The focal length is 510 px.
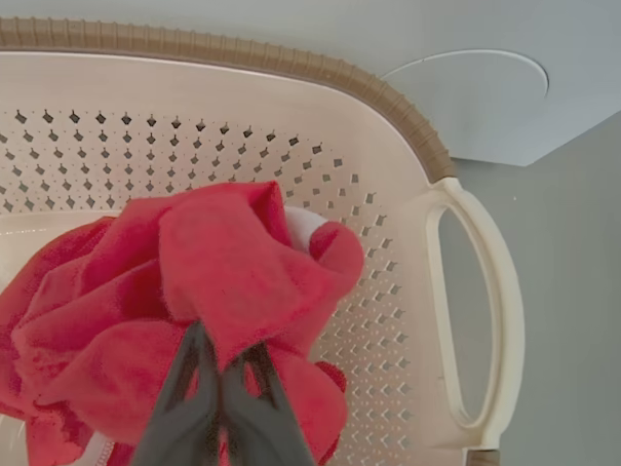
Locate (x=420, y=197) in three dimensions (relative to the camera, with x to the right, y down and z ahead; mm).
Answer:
(45, -14, 218)

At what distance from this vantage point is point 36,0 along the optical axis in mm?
189

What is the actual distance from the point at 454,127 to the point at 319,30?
138 mm

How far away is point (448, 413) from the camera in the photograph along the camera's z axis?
0.202m

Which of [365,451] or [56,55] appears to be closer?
[56,55]

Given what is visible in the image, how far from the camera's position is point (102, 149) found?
241mm

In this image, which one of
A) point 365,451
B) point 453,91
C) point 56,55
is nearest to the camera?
point 56,55

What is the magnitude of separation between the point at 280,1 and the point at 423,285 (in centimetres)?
13.2

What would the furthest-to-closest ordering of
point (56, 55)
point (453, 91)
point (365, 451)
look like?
point (453, 91), point (365, 451), point (56, 55)

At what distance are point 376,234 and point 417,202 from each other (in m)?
0.029

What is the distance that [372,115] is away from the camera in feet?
0.709

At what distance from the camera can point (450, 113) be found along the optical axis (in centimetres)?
31.5

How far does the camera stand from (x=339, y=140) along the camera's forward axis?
0.232 m

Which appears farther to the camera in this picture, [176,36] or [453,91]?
[453,91]

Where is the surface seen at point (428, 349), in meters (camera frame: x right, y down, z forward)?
(0.048, 0.048, 0.215)

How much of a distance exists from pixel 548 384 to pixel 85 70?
35.3 cm

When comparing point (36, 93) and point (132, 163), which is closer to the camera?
point (36, 93)

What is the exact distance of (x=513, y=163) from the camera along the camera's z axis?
1.314 ft

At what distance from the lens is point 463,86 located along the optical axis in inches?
11.27

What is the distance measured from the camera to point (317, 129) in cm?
23.2

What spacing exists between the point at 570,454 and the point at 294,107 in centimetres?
30.4

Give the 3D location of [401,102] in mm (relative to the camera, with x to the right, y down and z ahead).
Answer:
(37, -53, 215)

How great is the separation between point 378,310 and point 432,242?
45 millimetres
